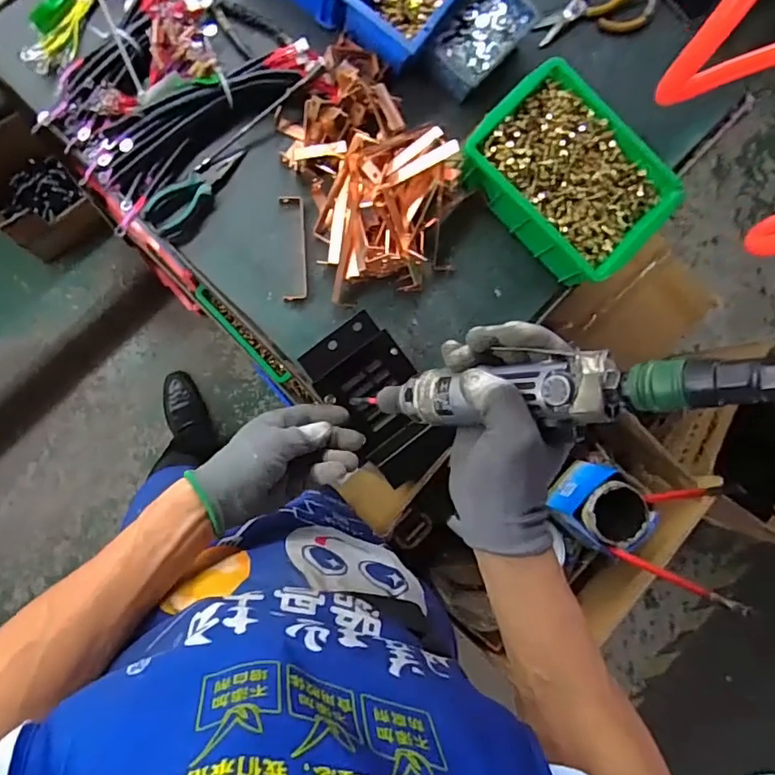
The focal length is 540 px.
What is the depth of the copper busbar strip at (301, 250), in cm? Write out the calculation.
Edges: (291, 195), (296, 303)
True size across the line of sight ≈ 13.9 cm
Size in the image = √((296 − 291)² + (303 − 195)²) = 108 px
Depth = focal length × true size / size in the image = 540 × 13.9 / 108 = 69.5 cm
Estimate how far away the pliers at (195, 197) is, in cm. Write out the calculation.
Edges: (244, 147), (175, 246)
True size across the line of sight ≈ 15.3 cm
Size in the image = √((244 − 175)² + (246 − 147)²) = 121 px
Depth = focal length × true size / size in the image = 540 × 15.3 / 121 = 68.3 cm
